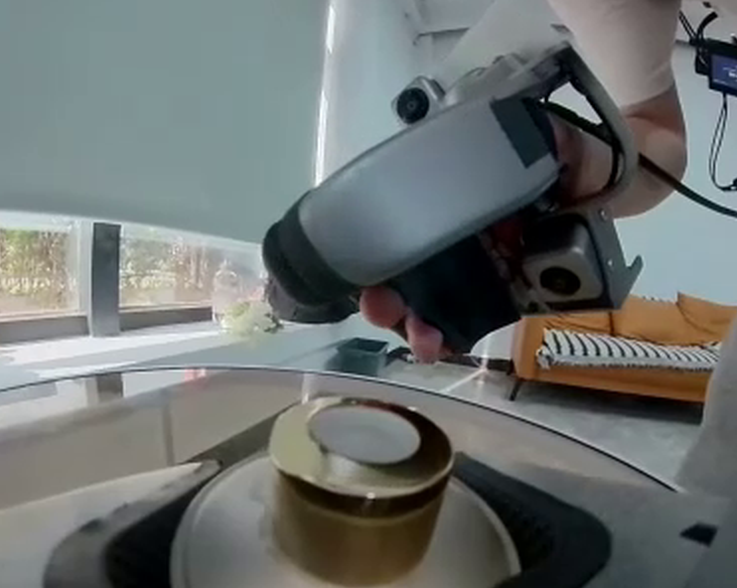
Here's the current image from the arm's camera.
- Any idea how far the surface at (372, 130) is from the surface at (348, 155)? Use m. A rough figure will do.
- about 0.26 m
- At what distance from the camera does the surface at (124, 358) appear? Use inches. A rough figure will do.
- about 19 in
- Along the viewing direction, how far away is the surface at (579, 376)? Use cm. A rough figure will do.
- about 137 cm
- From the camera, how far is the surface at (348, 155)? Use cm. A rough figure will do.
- about 141 cm
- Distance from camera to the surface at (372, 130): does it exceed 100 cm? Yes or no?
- yes
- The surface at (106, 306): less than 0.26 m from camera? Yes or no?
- no
